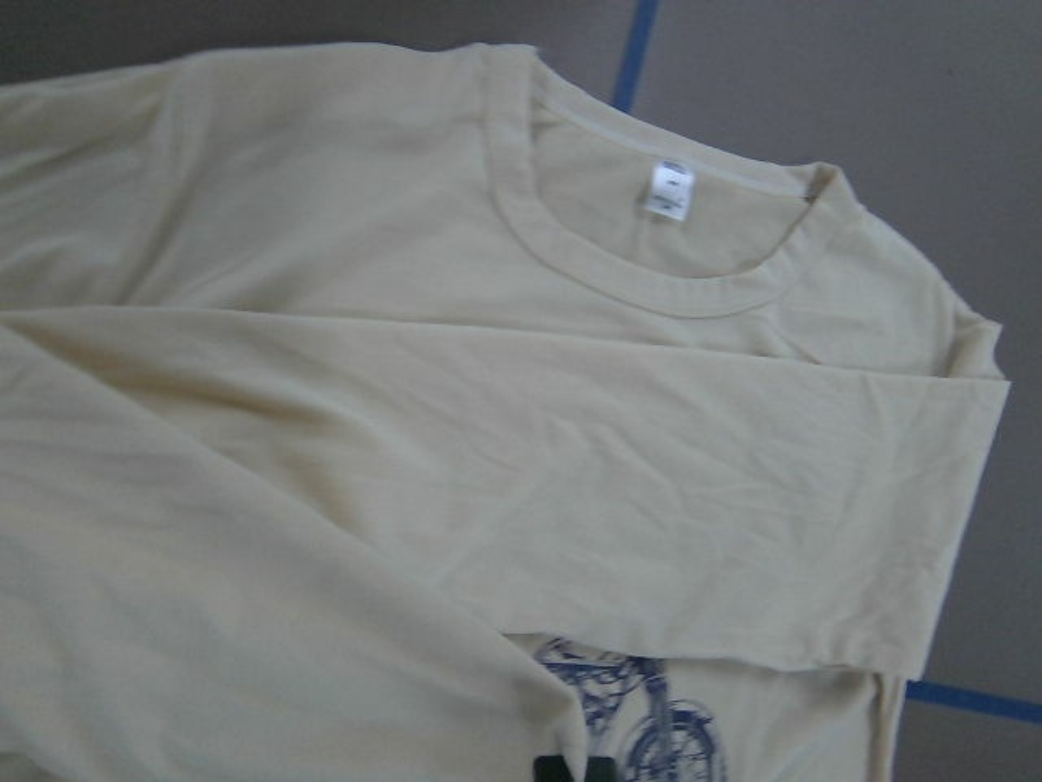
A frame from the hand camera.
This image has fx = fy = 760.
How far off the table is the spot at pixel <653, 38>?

0.0 inches

